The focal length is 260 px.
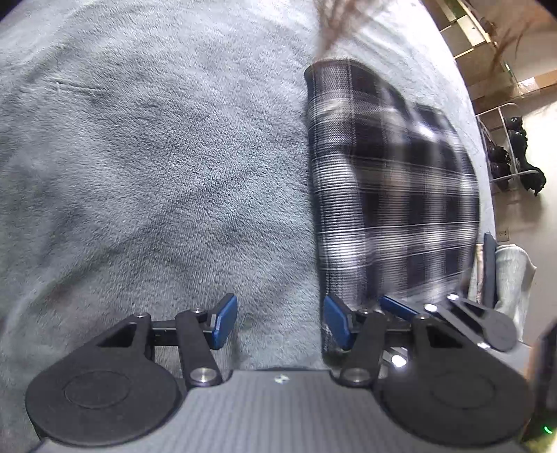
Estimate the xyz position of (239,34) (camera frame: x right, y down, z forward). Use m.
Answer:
(-0.033, -0.167, 0.166)

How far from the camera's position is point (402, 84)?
27.1cm

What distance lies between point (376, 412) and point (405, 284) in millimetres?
178

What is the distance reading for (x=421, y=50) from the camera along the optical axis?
1.127 feet

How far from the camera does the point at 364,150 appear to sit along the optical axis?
7.28 inches

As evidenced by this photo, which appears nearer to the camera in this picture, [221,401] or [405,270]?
[221,401]

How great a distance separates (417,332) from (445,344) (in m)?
0.01

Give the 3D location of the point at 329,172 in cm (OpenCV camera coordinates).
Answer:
(3.6, -4.6, 18.0)

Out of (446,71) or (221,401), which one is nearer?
(221,401)

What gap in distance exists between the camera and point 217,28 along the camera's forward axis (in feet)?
0.52

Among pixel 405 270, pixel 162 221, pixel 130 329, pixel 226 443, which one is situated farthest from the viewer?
pixel 405 270

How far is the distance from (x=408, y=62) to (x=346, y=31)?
13.4 centimetres

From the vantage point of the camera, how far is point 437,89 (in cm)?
33.6

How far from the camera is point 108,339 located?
0.233 ft

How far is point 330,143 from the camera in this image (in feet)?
0.59

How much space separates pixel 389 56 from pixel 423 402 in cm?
38.1

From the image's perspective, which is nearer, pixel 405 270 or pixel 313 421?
pixel 313 421

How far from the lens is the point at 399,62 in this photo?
28.0 centimetres

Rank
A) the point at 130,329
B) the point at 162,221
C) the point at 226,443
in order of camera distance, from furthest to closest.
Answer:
1. the point at 162,221
2. the point at 130,329
3. the point at 226,443

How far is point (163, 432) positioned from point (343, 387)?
4.4cm

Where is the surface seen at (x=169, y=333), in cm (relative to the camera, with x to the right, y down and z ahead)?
(-4.2, 3.7, 8.9)

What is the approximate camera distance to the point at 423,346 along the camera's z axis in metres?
0.07

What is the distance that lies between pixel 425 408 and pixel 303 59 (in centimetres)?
25.0
